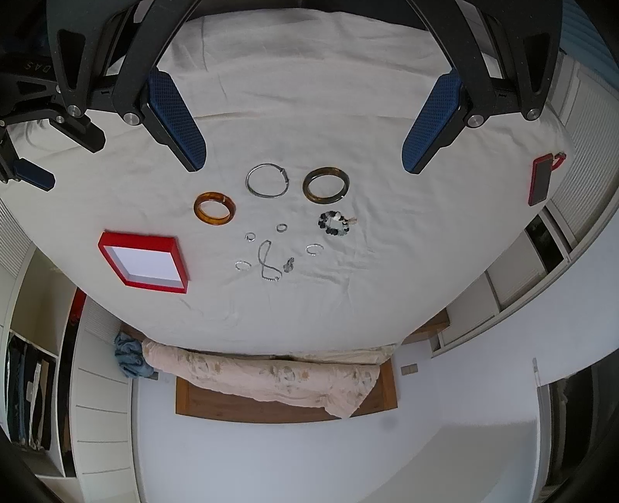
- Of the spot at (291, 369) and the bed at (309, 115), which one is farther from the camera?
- the spot at (291, 369)
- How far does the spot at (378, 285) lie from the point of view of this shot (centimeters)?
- 67.8 centimeters
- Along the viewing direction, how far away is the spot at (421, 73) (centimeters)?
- 22.4 centimeters
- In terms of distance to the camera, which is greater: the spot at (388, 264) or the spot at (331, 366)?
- the spot at (331, 366)
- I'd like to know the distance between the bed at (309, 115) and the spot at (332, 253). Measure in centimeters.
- 31.7 centimeters
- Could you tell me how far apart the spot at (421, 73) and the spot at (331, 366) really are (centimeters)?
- 158.9 centimeters
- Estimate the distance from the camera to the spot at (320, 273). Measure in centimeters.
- 59.4 centimeters
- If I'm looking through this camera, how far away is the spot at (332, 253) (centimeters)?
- 52.7 centimeters
